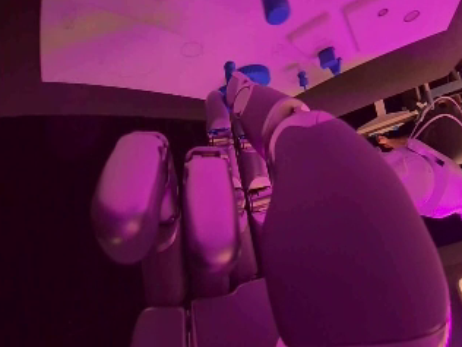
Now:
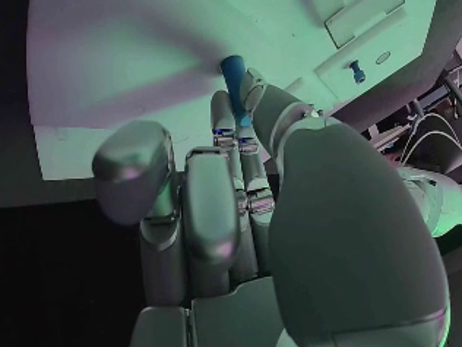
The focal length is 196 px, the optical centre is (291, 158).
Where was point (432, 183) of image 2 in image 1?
[439, 163]
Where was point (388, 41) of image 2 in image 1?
out of view
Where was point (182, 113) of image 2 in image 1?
[201, 20]
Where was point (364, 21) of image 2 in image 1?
out of view
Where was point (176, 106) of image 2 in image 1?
[196, 8]
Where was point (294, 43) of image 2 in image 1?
out of view
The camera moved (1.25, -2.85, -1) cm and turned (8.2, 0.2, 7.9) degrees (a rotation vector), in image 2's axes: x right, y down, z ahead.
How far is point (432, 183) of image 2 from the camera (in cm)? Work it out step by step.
In image 1: (439, 163)
Lens distortion: too large to triangulate
Depth by eye: about 33.0 cm
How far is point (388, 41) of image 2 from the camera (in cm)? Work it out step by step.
In image 1: out of view, so can't triangulate
Depth by eye: about 19.8 cm
